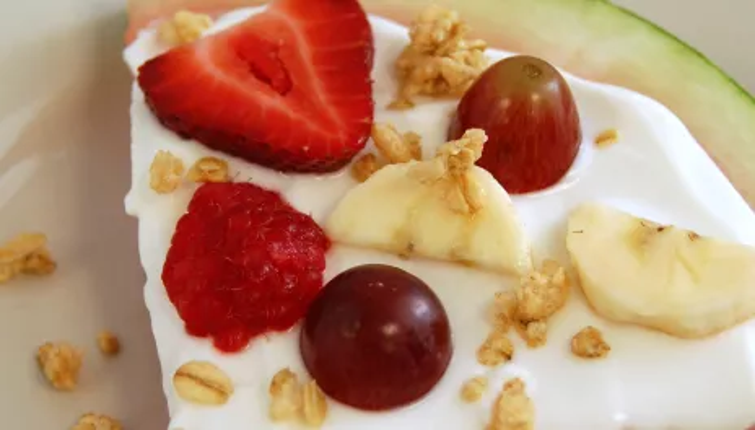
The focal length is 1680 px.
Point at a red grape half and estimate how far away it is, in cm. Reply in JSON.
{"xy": [376, 337], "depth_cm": 21.7}
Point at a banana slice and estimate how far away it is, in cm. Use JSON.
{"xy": [436, 212], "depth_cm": 23.1}
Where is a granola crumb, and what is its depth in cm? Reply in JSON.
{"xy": [438, 57], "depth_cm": 25.5}
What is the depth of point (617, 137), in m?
0.25
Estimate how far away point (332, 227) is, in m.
0.24
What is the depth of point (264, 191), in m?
0.24
